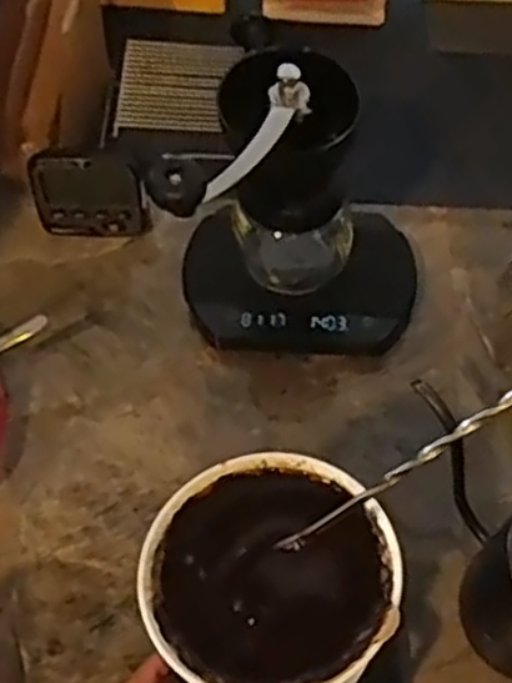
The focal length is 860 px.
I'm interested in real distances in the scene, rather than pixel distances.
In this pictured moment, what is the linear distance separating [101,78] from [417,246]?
305mm

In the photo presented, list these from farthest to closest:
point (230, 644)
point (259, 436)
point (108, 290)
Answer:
1. point (108, 290)
2. point (259, 436)
3. point (230, 644)

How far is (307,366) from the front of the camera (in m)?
0.67

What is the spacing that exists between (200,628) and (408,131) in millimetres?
577

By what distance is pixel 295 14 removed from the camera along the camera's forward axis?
83.0cm

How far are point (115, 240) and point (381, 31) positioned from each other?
1.078ft

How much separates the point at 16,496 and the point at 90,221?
0.22m

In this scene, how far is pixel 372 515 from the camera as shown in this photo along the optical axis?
0.39 m

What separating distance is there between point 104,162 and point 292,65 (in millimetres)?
222

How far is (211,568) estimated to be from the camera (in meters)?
0.39

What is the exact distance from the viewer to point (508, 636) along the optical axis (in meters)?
0.54

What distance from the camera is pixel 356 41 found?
829 millimetres

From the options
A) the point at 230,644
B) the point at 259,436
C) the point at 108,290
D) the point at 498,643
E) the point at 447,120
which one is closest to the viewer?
the point at 230,644

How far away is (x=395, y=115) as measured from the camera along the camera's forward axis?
32.41 inches

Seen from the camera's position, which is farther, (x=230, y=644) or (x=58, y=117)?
(x=58, y=117)

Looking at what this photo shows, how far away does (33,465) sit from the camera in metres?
0.63

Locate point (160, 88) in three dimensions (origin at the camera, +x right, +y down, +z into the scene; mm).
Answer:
(-73, -200, 730)

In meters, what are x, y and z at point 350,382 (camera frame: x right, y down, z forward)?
(0.074, 0.033, 0.664)

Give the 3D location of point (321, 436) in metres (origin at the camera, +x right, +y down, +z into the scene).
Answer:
(0.049, 0.071, 0.632)

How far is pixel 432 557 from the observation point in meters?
0.58

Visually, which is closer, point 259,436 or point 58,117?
point 259,436

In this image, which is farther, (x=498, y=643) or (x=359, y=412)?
(x=359, y=412)

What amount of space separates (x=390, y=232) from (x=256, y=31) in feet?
0.67
